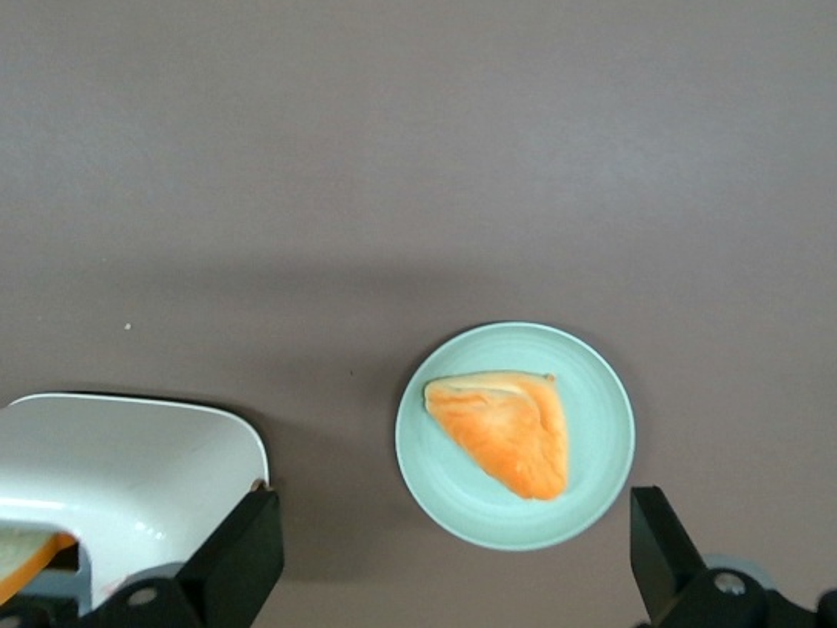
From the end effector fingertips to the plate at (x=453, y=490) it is 39.0 centimetres.
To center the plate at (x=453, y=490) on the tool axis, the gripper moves 3.3 centimetres to the left and 17.4 centimetres down.
